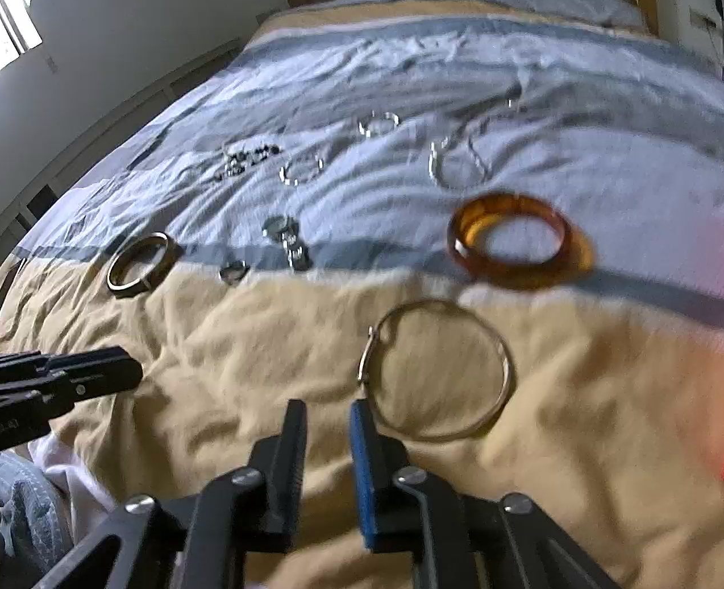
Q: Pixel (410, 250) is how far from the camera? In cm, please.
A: Approximately 19.9 cm.
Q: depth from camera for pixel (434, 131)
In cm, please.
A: It's about 28.9 cm away.
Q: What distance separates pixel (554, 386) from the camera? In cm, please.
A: Pixel (554, 386) sits about 12.1 cm away.
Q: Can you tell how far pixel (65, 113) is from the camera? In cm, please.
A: 87.9 cm.
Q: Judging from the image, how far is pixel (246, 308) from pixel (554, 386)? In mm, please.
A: Just about 167 mm.
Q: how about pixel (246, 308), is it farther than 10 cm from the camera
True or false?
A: True.
